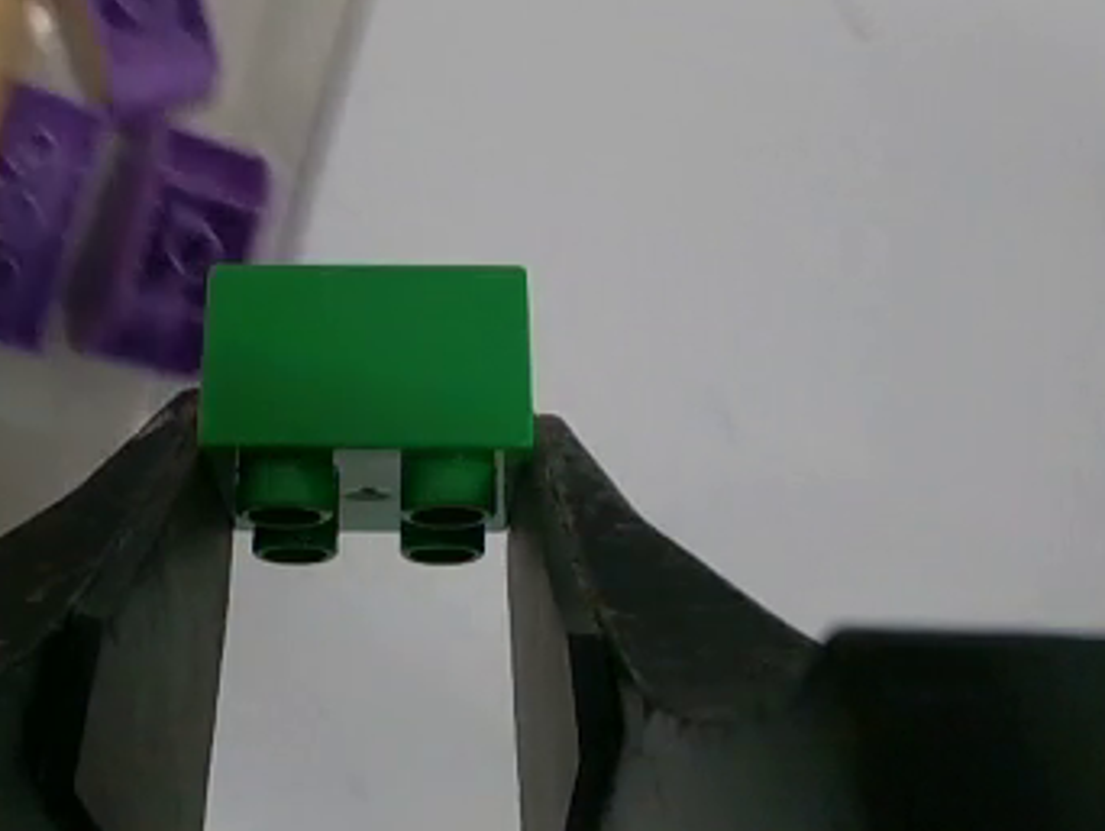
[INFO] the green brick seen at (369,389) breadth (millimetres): 32
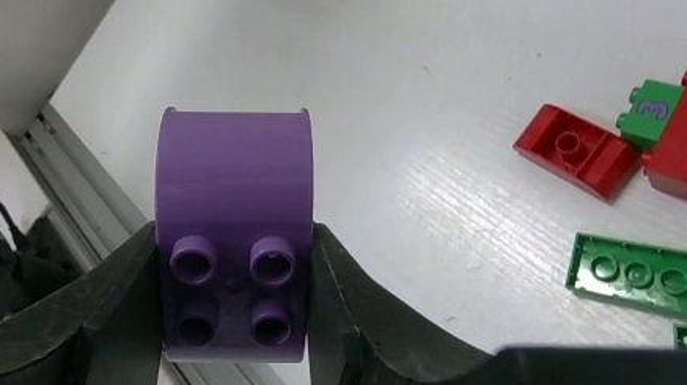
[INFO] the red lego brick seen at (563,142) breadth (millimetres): 35
